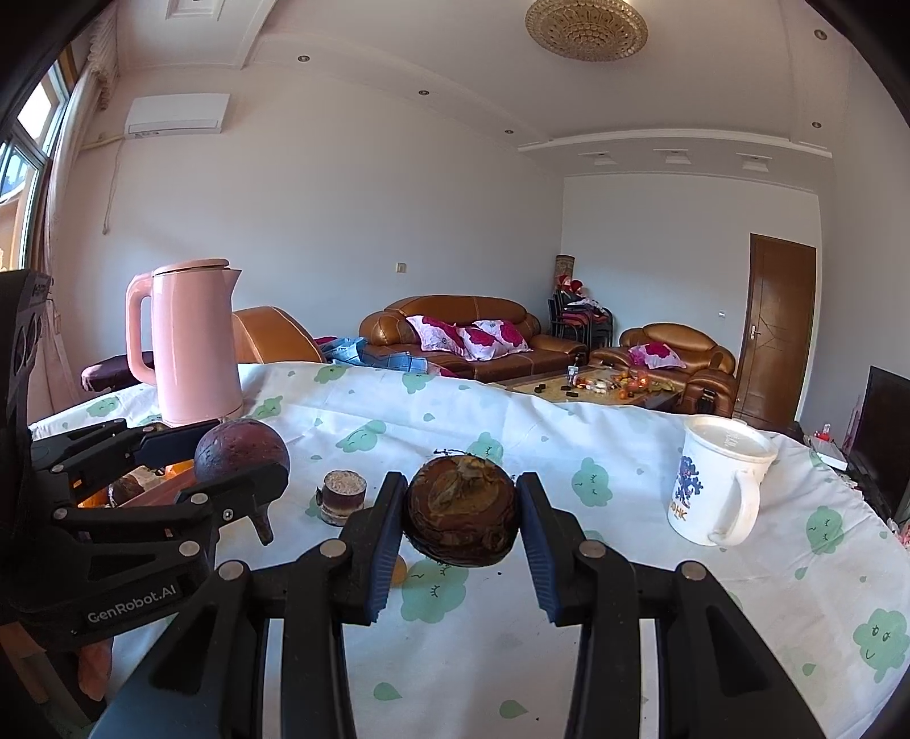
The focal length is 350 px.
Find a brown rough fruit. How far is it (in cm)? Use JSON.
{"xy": [459, 517], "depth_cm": 9.9}
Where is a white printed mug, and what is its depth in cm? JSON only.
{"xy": [725, 463], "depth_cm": 21.0}
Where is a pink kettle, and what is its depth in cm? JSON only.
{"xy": [194, 373], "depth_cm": 36.2}
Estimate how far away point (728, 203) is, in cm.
268.0
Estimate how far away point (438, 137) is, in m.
2.759
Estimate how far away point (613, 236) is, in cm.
383.6
